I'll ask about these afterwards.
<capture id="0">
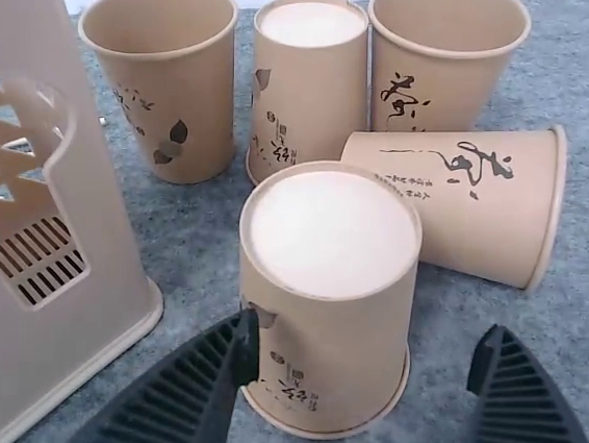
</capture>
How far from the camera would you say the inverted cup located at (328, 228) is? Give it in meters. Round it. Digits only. 0.14
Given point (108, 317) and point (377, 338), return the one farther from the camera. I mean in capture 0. point (108, 317)
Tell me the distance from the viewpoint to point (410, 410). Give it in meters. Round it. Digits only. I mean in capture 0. 0.18
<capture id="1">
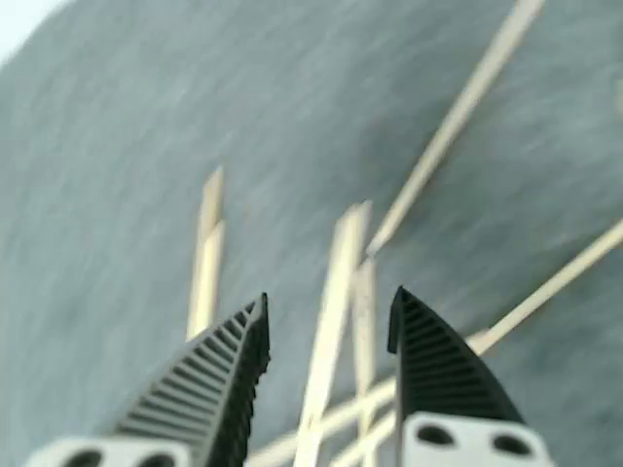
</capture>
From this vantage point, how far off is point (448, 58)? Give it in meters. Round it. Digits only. 0.24
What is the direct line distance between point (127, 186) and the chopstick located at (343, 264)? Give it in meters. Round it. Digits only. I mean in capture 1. 0.15
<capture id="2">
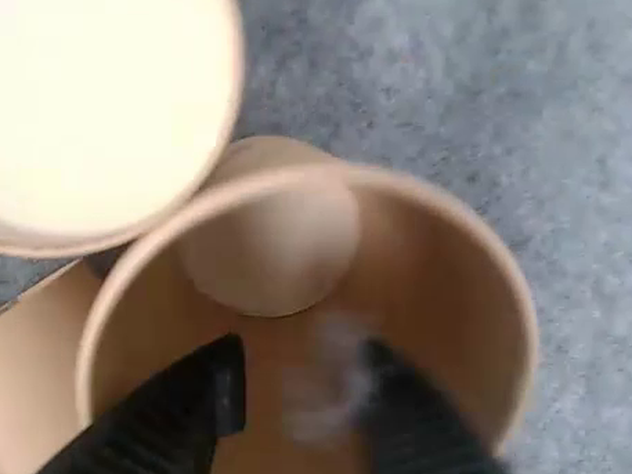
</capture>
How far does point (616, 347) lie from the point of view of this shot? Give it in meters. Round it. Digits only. 0.24
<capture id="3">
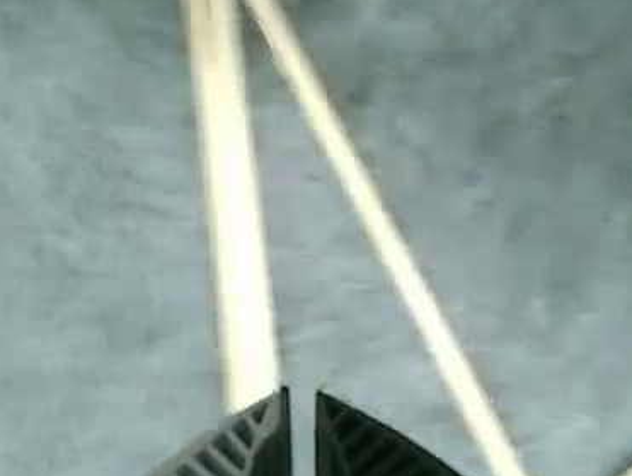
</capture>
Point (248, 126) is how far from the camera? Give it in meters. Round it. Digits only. 0.22
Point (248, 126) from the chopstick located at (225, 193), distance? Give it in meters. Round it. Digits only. 0.02
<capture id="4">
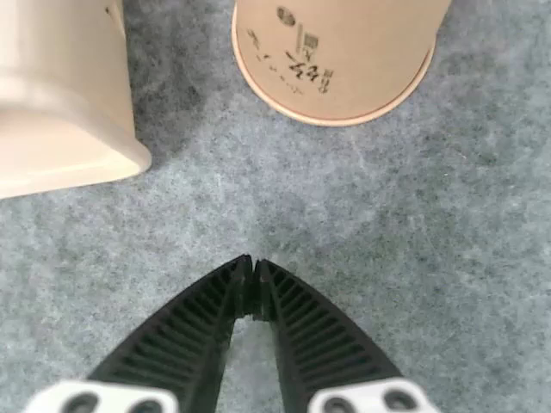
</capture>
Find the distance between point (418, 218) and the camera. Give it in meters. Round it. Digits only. 0.16
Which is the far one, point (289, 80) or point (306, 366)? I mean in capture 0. point (289, 80)
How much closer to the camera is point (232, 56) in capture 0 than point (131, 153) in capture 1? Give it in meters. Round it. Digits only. 0.06
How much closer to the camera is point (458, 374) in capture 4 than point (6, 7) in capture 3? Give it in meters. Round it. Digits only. 0.07
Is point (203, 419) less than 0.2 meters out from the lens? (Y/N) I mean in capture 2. Y
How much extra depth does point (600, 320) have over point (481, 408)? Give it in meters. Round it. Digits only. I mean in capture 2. 0.12
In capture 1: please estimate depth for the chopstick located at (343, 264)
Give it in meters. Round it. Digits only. 0.24
